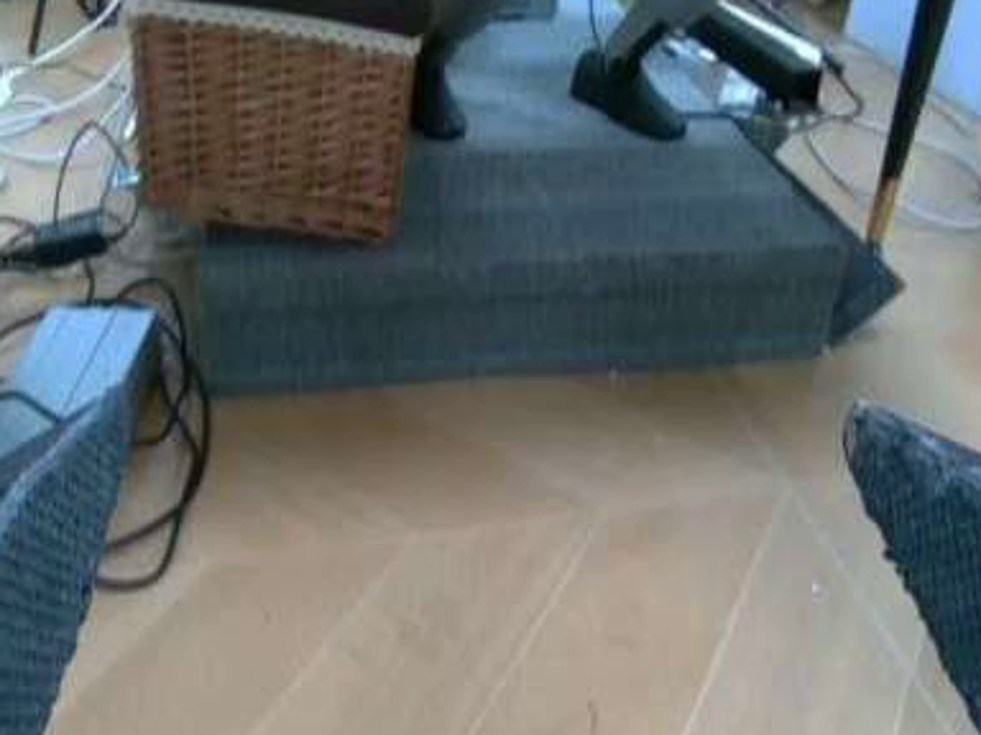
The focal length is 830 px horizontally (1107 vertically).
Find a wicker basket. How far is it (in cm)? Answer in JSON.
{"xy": [269, 113], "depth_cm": 89.6}
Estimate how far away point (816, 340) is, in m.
1.038
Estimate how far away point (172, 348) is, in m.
1.027
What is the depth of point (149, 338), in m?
0.969
